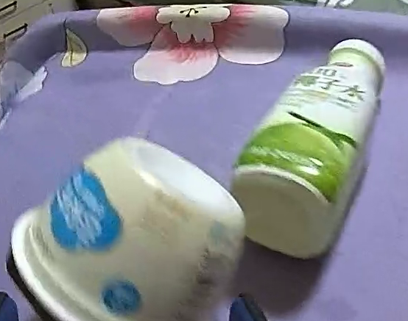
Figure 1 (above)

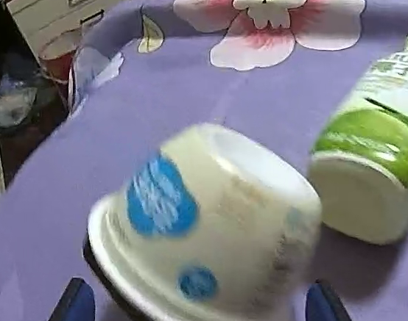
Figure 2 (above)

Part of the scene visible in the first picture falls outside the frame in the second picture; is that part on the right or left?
Right
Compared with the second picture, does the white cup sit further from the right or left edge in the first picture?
Right
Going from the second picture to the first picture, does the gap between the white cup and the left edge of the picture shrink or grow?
Shrink
